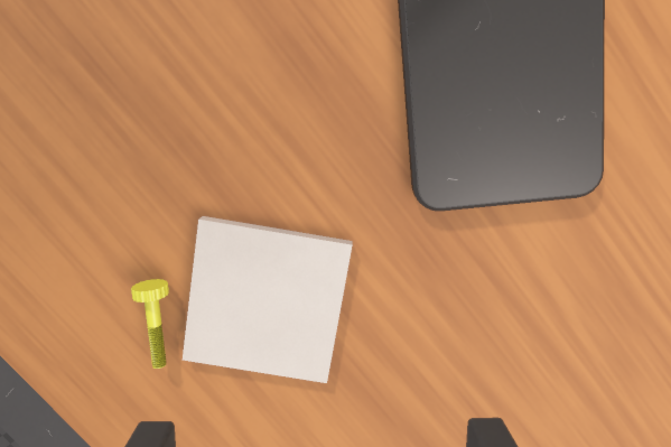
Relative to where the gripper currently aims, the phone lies 7 centimetres to the right and 10 centimetres up.
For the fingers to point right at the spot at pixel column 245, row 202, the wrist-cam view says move up.
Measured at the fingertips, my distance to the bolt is 11 centimetres.
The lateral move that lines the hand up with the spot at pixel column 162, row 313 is 7 centimetres to the left.
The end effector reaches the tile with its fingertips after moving 2 centimetres to the left, 0 centimetres up and 9 centimetres forward.
